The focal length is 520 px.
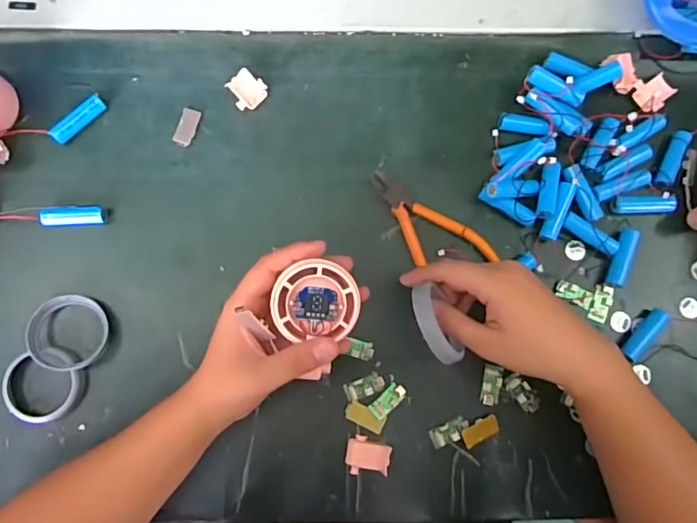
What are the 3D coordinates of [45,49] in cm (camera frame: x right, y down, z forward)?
(-26.2, -18.3, 43.6)

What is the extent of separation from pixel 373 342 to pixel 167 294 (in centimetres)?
17.2

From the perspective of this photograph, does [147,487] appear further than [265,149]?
No

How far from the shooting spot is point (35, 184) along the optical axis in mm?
422

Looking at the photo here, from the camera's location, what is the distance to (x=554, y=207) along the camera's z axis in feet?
1.400

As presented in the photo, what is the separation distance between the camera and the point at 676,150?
1.466ft

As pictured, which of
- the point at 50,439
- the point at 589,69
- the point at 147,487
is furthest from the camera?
the point at 589,69

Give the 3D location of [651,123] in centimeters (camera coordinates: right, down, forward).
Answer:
(25.6, -11.7, 44.7)

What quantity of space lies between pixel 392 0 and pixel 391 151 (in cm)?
14.0

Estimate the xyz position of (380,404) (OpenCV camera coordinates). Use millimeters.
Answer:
(25, 113, 411)

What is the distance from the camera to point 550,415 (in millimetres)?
418

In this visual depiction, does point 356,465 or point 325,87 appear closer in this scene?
point 356,465

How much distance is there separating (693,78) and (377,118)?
28.2cm

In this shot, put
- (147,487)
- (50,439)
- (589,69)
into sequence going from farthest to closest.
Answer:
(589,69) → (50,439) → (147,487)

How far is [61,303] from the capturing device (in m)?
0.400

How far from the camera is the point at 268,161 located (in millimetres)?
436

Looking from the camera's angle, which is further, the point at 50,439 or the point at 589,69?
the point at 589,69

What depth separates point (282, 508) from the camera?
15.72 inches

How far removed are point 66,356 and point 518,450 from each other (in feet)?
1.196

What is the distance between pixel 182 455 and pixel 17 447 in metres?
0.153

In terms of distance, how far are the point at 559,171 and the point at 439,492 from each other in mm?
276

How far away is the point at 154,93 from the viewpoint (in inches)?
17.07

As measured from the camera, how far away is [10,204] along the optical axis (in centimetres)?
41.7
